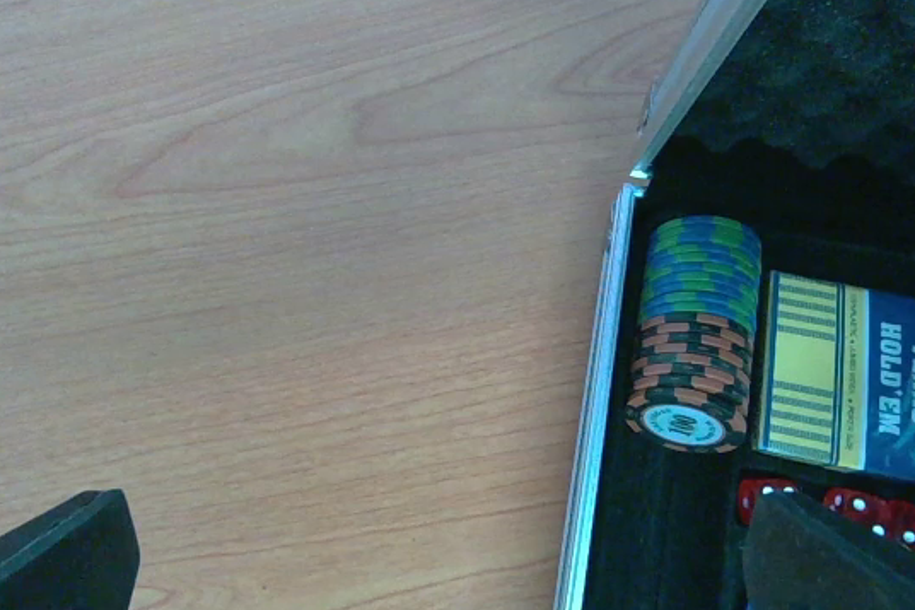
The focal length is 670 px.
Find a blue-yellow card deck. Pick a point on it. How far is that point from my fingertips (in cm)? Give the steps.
Where the fingertips would meet: pixel (440, 533), depth ≈ 9.5 cm
Blue-yellow card deck: pixel (873, 375), depth ≈ 22.9 cm
Ahead = object depth − fingertip depth = 22.9 − 9.5 = 13.4 cm
Right of the fingertips ≈ 15.1 cm
Down from the fingertips ≈ -0.6 cm
Straight-line distance = √(ahead² + right² + down²) = √(13.4² + 15.1² + (-0.6)²) = 20.2 cm
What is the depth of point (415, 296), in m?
0.270
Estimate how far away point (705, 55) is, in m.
0.187
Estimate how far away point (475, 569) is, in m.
0.239
